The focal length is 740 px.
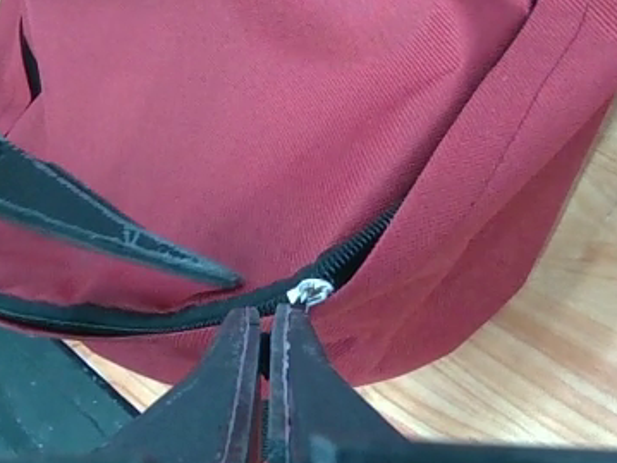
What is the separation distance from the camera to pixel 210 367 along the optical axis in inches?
4.30

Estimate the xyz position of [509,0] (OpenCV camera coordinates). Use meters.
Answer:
(0.064, -0.074, 0.240)

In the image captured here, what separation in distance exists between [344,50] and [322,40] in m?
0.011

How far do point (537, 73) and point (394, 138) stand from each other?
0.151 feet

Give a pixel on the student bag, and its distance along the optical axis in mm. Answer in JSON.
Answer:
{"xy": [263, 57], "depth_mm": 267}

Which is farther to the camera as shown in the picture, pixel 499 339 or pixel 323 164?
pixel 499 339

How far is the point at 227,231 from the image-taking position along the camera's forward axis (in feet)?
0.802

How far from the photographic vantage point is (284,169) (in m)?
0.249

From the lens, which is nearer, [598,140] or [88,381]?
[598,140]

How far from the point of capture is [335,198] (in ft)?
0.784

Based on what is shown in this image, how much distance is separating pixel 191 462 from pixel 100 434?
12.34 inches

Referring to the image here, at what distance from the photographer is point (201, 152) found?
0.863 ft

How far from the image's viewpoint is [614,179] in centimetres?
26.5

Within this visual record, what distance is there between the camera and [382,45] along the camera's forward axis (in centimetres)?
24.5

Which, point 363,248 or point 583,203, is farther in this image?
point 583,203

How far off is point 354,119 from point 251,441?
6.71 inches

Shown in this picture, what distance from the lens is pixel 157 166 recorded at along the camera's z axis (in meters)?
0.272

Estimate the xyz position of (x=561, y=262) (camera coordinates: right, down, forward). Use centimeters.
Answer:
(8.9, 1.1, 26.8)
